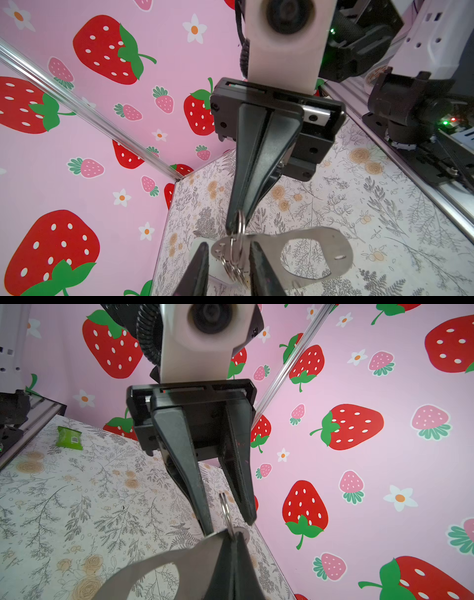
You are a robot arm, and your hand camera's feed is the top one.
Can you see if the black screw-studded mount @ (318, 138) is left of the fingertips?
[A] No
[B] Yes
[A] No

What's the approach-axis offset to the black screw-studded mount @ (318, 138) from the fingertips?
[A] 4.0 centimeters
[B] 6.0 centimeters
[B] 6.0 centimeters

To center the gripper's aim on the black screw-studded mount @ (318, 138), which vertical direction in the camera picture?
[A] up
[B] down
[A] up

